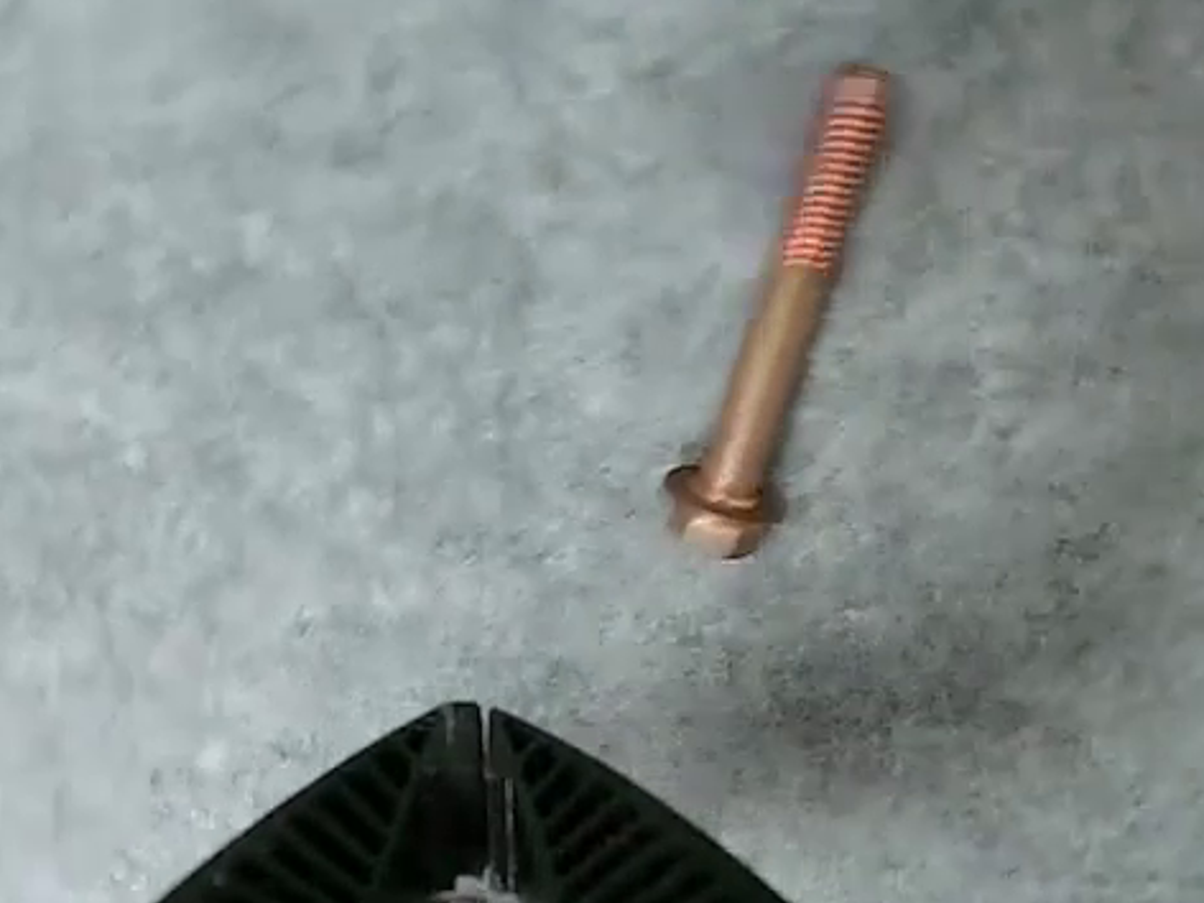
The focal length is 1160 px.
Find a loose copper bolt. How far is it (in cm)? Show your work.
Position in the image: (776, 322)
Edges: (704, 548), (854, 68)
Size in pixels = √((854 − 704)² + (548 − 68)²) = 503 px
Real size ≈ 7.5 cm
Depth = focal length × real size / size in pixels = 1160 × 7.5 / 503 = 17.3 cm
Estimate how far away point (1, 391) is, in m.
0.193
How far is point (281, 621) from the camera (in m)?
0.215
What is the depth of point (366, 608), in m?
0.213
